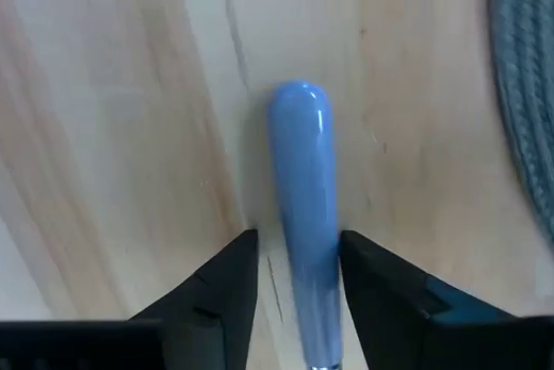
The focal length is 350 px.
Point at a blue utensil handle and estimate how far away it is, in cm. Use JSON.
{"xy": [304, 203], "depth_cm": 9.7}
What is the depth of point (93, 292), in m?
0.113
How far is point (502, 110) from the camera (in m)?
0.096
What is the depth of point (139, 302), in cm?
11.4
